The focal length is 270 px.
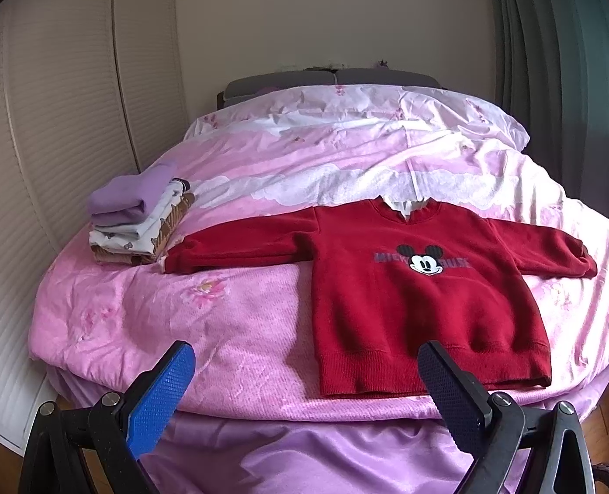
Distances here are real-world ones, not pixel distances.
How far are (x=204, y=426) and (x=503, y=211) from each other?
712 mm

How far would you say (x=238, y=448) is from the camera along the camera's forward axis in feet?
0.789

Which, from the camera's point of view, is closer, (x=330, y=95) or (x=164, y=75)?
(x=330, y=95)

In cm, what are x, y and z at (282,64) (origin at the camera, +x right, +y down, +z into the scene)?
(-19.0, -159.2, 194.2)

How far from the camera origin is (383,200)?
1.765 feet

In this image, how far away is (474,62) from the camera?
1.698 m

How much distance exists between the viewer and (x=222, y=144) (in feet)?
2.796

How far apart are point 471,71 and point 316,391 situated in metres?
2.833

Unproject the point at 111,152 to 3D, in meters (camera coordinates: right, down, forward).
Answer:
(-1.198, -0.609, 1.287)

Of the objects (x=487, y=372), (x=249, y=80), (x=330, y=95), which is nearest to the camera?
(x=487, y=372)

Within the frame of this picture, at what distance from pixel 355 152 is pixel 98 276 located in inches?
28.89

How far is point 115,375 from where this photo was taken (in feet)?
1.087

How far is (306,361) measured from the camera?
292 millimetres

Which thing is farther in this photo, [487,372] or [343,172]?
[343,172]

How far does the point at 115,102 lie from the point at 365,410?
1951 mm

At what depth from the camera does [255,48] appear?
184.9cm

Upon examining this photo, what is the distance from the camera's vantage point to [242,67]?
195.3 cm
